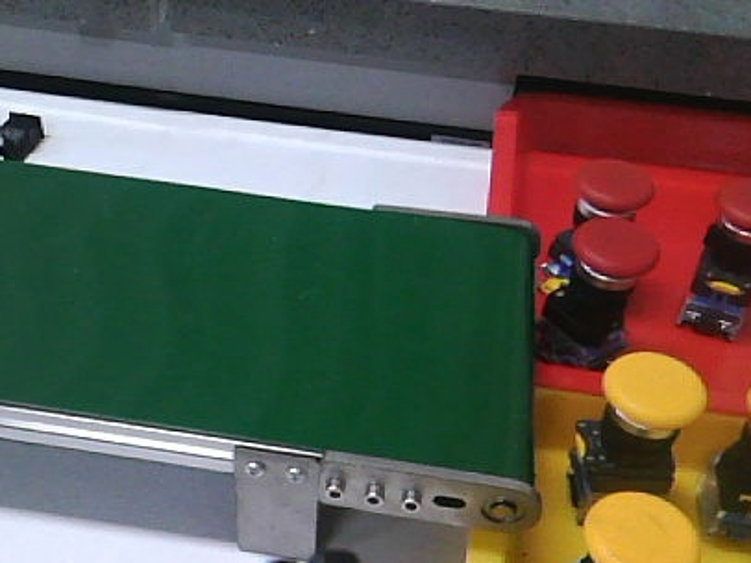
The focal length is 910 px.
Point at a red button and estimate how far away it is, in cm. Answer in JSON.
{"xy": [613, 247], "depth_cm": 40.5}
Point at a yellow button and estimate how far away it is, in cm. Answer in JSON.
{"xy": [640, 543], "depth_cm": 30.4}
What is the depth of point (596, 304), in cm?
42.0
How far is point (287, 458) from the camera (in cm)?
33.7
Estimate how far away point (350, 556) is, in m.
0.110
